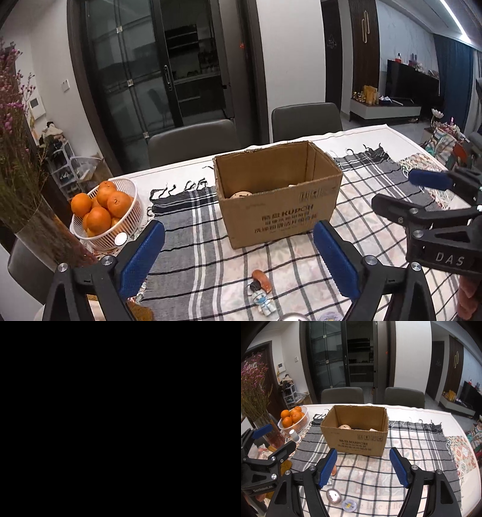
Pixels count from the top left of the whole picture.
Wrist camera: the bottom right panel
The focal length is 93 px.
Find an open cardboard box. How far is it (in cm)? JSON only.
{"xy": [357, 435], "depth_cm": 28.9}
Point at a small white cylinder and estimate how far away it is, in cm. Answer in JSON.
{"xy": [294, 435], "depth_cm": 40.6}
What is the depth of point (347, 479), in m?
0.301
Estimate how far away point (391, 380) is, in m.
1.256
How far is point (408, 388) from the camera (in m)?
0.669
